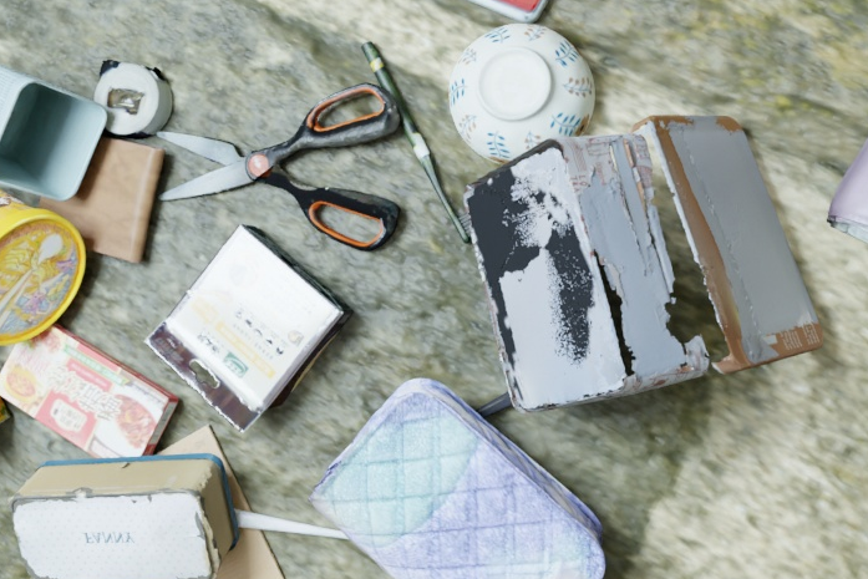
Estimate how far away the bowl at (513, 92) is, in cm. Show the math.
Edge pixels: (449, 91), (595, 91)
Real size ≈ 11.3 cm
Apparent size = 595 − 449 = 146 px
Focal length ≈ 1140 px
Distance = focal length × real size / apparent size = 1140 × 11.3 / 146 = 88.2 cm
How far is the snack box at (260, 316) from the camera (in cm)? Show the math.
Edge pixels: (301, 267), (197, 392)
Real size ≈ 13.2 cm
Apparent size = √((301 − 197)² + (392 − 267)²) = 163 px
Distance = focal length × real size / apparent size = 1140 × 13.2 / 163 = 92.3 cm
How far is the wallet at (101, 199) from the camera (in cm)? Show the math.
Edge pixels: (118, 139), (94, 252)
Real size ≈ 10.2 cm
Apparent size = √((118 − 94)² + (252 − 139)²) = 116 px
Distance = focal length × real size / apparent size = 1140 × 10.2 / 116 = 100.2 cm
